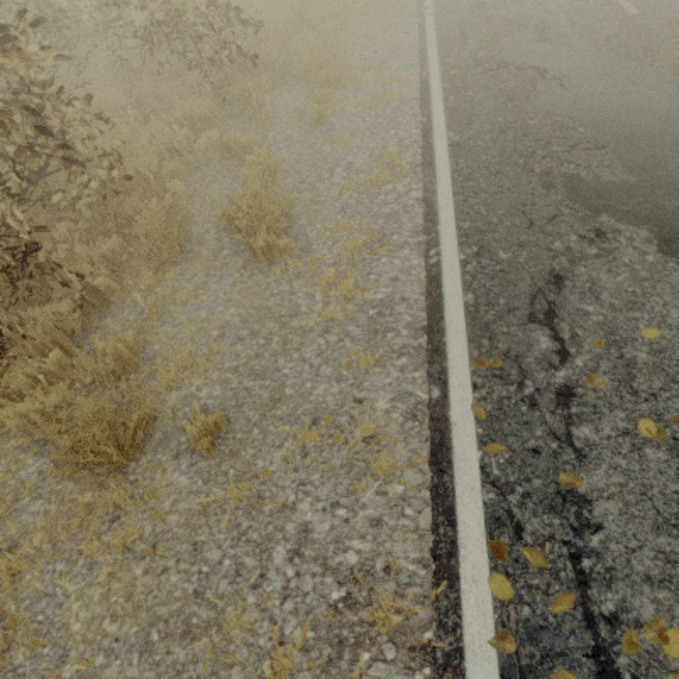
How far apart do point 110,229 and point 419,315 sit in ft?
13.4

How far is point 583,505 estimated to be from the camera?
11.0 ft

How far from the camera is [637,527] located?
3208 millimetres

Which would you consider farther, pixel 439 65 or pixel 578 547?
pixel 439 65

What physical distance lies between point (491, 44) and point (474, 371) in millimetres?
7378

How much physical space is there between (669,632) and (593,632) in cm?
37

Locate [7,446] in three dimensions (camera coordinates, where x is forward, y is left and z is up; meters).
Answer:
(4.66, 2.73, -0.86)

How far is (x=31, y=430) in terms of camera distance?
14.2 ft

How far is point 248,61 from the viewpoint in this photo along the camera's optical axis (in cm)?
975

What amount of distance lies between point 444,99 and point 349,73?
79.2 inches

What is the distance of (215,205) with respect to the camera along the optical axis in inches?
268

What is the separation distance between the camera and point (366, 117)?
8085mm

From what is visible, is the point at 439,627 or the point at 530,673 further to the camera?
the point at 439,627

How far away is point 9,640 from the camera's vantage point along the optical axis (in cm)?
349

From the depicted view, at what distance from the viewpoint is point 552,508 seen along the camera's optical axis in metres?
3.38

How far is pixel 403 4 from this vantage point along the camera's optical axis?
39.3 feet

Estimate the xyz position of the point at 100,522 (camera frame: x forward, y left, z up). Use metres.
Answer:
(3.90, 1.64, -1.25)

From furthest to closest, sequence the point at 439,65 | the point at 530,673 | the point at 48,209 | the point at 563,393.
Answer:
the point at 439,65 → the point at 48,209 → the point at 563,393 → the point at 530,673

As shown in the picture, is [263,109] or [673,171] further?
[263,109]

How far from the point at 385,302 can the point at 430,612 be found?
2722mm

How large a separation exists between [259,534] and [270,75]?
8148 millimetres

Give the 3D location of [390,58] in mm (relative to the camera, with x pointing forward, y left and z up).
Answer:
(9743, -957, 5254)

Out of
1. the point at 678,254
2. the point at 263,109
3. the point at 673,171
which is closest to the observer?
the point at 678,254
